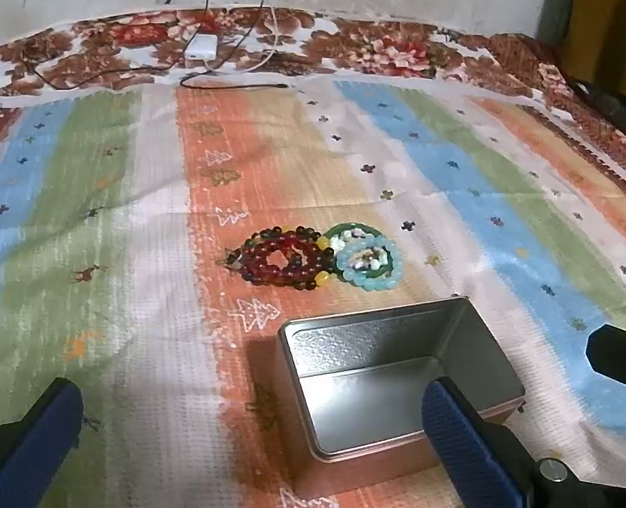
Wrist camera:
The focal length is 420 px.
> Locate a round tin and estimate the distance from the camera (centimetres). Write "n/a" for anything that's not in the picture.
n/a
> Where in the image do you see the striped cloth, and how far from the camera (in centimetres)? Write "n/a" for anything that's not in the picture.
83,254, 35.2 cm
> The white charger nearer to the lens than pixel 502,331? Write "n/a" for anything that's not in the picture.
No.
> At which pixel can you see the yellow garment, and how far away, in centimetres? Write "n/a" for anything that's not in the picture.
n/a
